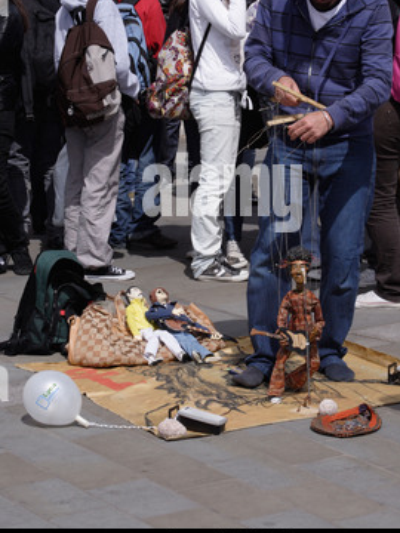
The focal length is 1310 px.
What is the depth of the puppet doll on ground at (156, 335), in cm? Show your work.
Endpoints: (131, 287), (180, 361)
Physical size ≈ 43.6 cm
Apparent size = √((180 - 131)² + (361 - 287)²) = 89 px
Depth = focal length × physical size / apparent size = 1310 × 43.6 / 89 = 641.8 cm
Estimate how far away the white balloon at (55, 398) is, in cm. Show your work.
Endpoints: (22, 398), (81, 398)
Physical size ≈ 23.9 cm
Apparent size = 81 - 22 = 59 px
Depth = focal length × physical size / apparent size = 1310 × 23.9 / 59 = 530.7 cm
